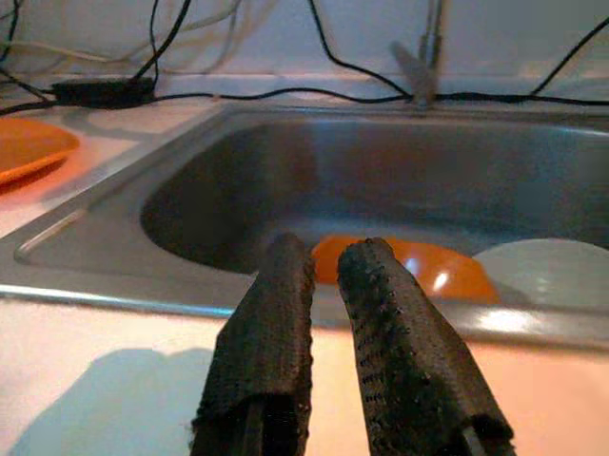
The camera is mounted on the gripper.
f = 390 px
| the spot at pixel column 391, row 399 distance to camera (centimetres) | 6.6 |
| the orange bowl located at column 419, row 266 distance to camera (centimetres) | 39.9 |
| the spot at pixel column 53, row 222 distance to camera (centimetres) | 23.6 |
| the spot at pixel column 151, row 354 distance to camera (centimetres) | 14.5 |
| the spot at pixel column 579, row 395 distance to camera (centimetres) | 12.6 |
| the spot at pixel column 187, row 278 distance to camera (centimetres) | 18.3 |
